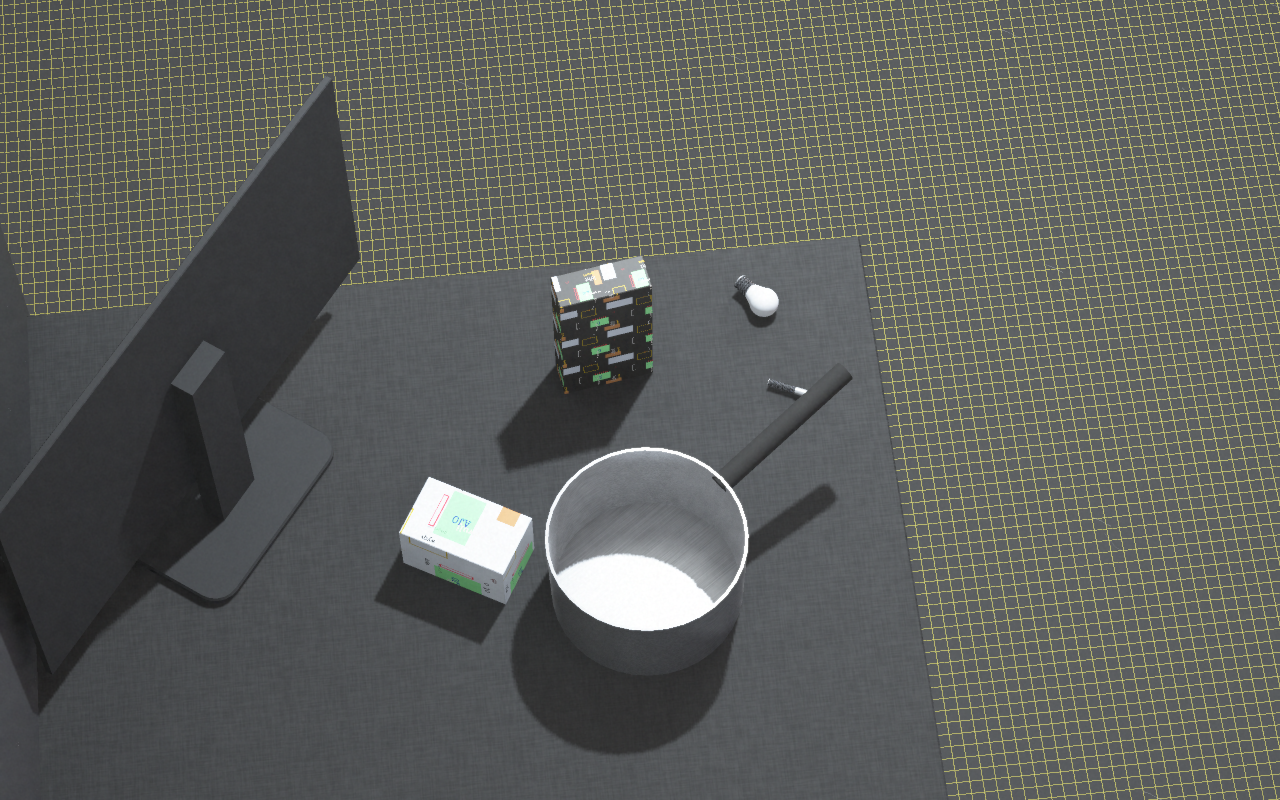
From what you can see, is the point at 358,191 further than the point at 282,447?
Yes

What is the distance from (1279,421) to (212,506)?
5.241 ft

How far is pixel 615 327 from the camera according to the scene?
356.2cm

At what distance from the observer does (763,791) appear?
11.308ft

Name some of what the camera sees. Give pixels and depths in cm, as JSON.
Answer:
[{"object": "pot", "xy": [659, 548], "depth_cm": 356.8}, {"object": "box", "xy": [602, 324], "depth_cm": 354.9}]

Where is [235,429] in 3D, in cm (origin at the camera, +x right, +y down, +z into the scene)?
(-40.2, 2.9, 348.6)

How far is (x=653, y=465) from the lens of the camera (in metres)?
3.523

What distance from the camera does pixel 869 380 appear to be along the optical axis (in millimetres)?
3662

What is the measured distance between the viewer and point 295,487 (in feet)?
11.802

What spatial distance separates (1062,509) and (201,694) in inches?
54.93

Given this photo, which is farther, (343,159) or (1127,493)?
(1127,493)

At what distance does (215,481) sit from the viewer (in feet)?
11.498

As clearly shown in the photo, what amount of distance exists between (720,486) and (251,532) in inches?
19.10

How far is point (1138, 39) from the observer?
4.823m

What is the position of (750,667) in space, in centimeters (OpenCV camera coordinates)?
(11.0, 26.7, 350.9)

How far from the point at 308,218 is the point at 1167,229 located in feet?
5.217

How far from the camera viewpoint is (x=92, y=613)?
11.320 ft

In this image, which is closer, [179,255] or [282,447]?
[282,447]
